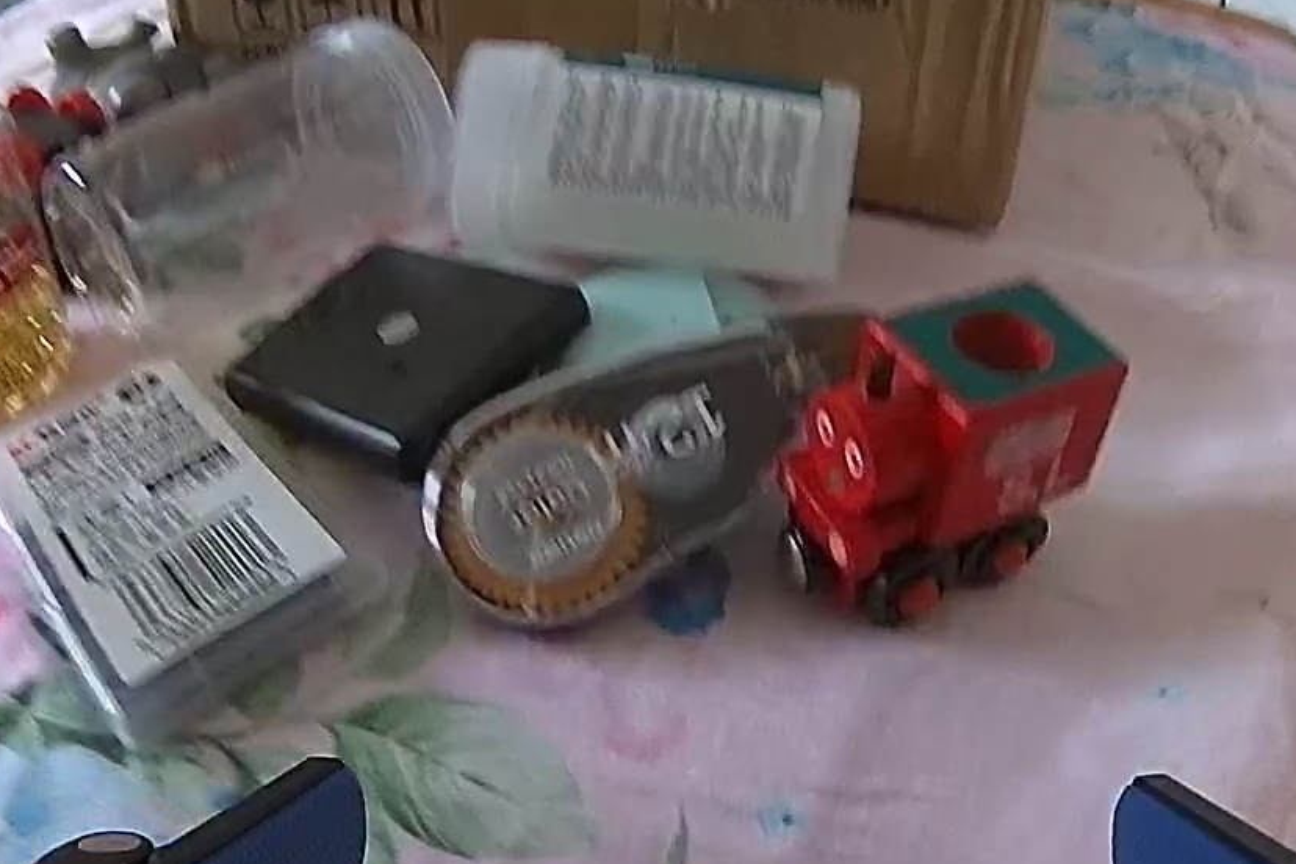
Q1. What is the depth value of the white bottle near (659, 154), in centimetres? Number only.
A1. 22.7

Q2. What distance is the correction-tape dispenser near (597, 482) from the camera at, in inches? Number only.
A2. 7.7

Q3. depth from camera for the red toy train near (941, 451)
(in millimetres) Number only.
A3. 179

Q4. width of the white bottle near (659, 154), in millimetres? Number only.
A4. 40

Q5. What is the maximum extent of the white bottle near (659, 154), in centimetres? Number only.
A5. 8.2

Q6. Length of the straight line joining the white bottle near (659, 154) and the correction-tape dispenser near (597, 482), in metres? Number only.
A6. 0.074

